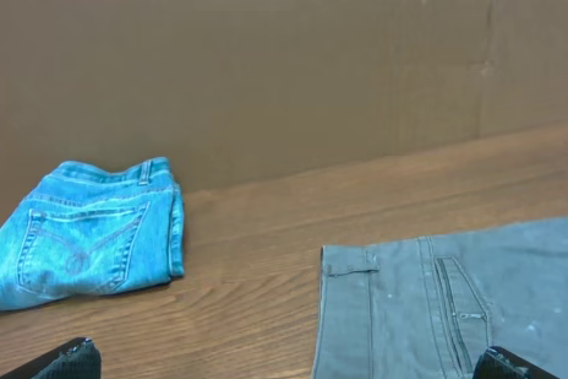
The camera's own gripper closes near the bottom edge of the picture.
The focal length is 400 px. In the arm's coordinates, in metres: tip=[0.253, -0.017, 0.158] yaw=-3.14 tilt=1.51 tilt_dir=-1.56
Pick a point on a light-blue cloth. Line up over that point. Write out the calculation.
Light-blue cloth: at (88, 238)
Going straight down, the gripper lands: below the picture
Error right in the picture ≈ -0.252 m
Error up in the picture ≈ 0.315 m
Picture right, in the arm's axes = (cos(yaw), sin(yaw)) = (cos(-3.14), sin(-3.14)) = (-1.000, -0.002)
Picture up, in the arm's axes = (-sin(yaw), cos(yaw)) = (0.002, -1.000)
Move = error right * picture right + error up * picture up = -0.252 * (-1.000, -0.002) + 0.315 * (0.002, -1.000) = (0.253, -0.314) m
Goal = tip + move = (0.253, -0.017) + (0.253, -0.314) = (0.506, -0.331) m
Distance to move = sqrt(0.253^2 + (-0.314)^2) = 0.403 m
Lined up to begin with (within 0.02 m)? 0.403 >= 0.02, so no
